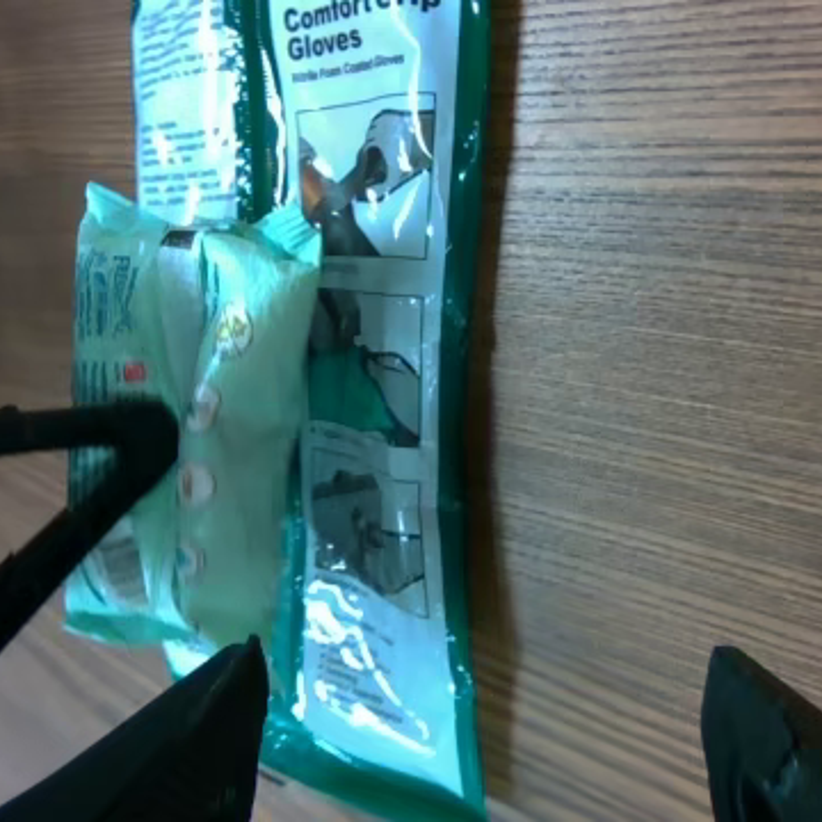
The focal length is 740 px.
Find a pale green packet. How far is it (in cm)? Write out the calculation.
Pixel: (195, 297)
Edge pixels: (159, 640), (201, 231)
Size in the image = sqrt((201 - 159)^2 + (640 - 231)^2) = 411 px
True size: about 11.2 cm
Depth = focal length * true size / size in the image = 740 * 11.2 / 411 = 20.2 cm
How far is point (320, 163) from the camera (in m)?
0.20
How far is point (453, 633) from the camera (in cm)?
20.1
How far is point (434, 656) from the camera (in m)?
0.20
